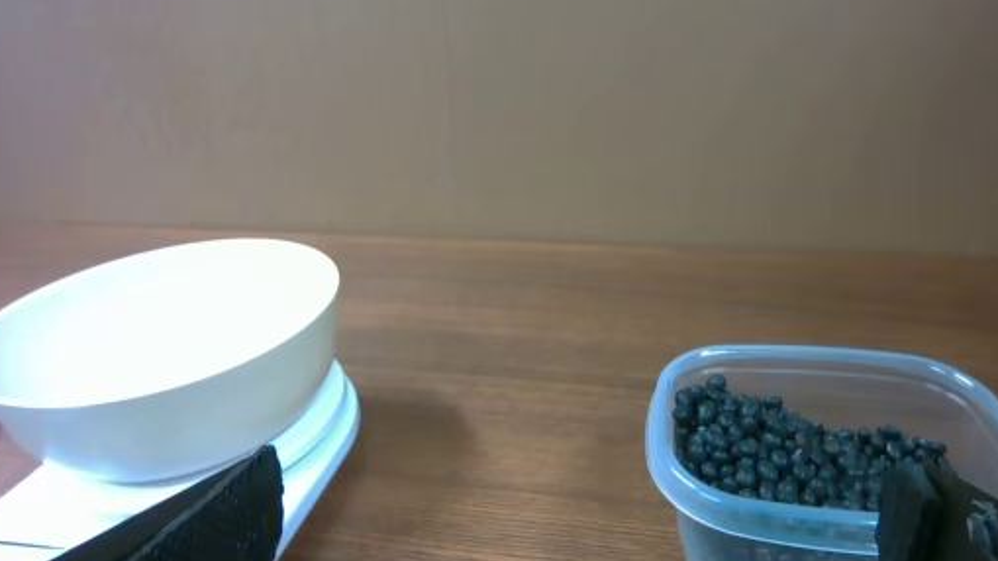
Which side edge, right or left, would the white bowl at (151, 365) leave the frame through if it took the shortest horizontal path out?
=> Left
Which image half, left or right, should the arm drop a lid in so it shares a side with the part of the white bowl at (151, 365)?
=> Left
